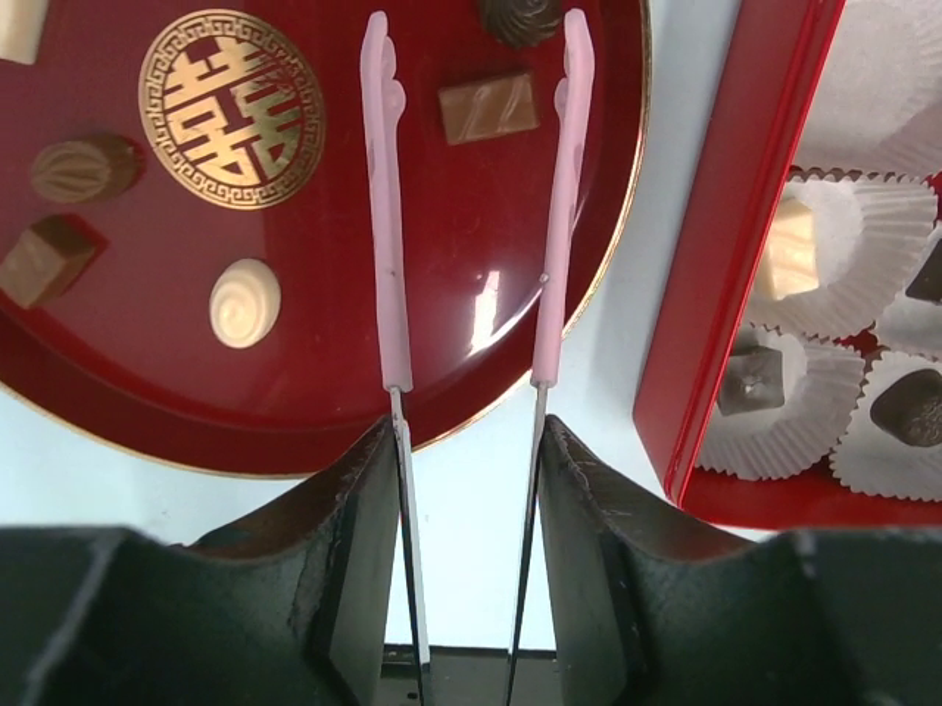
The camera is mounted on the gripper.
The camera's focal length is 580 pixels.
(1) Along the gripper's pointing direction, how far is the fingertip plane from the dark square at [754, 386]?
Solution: About 6.4 cm along the axis.
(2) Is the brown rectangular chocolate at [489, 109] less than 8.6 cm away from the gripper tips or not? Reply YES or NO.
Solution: NO.
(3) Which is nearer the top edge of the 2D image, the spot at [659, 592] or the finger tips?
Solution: The finger tips are closer to the top edge than the spot at [659, 592].
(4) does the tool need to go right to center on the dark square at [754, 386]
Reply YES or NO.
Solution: YES.
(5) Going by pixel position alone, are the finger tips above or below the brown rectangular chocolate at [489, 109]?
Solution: The finger tips appear below the brown rectangular chocolate at [489, 109] in the image.
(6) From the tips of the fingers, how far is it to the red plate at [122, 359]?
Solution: 19.8 cm away.
